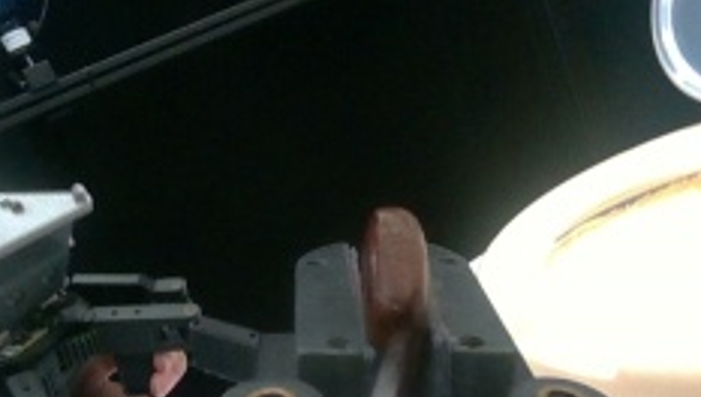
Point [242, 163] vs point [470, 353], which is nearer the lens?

I'd say point [470, 353].

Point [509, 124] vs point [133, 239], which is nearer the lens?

I'd say point [133, 239].

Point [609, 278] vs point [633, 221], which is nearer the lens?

I'd say point [609, 278].

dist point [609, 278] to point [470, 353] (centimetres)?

I'd say 17.4 centimeters.

